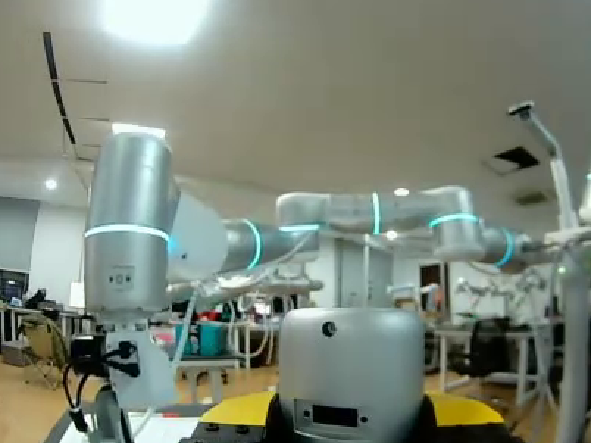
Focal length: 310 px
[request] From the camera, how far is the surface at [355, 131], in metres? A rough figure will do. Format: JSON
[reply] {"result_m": 2.9}
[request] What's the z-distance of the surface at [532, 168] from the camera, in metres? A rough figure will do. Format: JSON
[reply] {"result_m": 2.9}
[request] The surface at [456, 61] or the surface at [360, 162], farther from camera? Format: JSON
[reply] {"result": "surface at [360, 162]"}
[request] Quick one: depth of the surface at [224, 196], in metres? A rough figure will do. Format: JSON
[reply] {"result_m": 4.4}
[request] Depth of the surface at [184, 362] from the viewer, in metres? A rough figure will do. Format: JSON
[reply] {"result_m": 1.3}
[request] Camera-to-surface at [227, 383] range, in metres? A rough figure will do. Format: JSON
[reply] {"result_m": 3.6}
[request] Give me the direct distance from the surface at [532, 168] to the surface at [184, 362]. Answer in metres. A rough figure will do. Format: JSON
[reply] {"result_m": 3.9}
